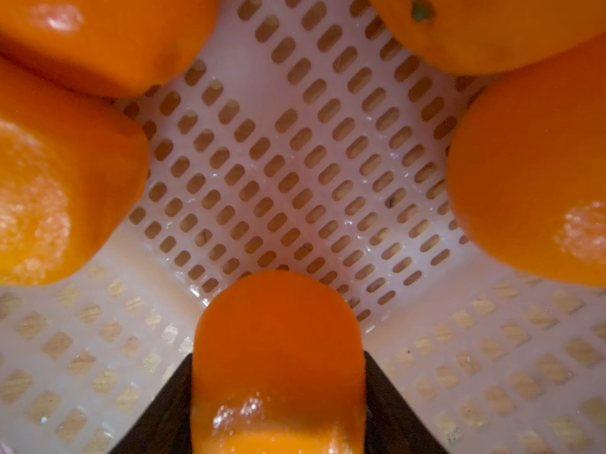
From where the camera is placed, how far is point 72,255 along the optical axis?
5.9 cm

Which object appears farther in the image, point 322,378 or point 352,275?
point 352,275

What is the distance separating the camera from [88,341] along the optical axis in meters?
0.098

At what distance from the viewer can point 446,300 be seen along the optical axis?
4.76 inches

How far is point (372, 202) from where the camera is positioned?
0.347 ft

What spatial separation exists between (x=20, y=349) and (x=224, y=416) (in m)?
0.093

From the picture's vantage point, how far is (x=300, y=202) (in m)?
0.103

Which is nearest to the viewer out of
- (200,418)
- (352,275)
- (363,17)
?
(200,418)

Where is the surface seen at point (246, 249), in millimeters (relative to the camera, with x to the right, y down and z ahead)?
(-25, 9, 107)

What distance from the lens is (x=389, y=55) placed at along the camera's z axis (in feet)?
0.295

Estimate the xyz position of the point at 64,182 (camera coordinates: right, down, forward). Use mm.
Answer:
(-53, -9, 51)

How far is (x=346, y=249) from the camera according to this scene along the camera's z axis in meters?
0.111

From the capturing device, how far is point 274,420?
6.3cm

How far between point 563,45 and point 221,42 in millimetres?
89

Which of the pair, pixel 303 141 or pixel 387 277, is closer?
pixel 303 141

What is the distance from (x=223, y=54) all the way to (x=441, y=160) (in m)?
0.088

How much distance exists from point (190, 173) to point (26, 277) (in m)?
0.055
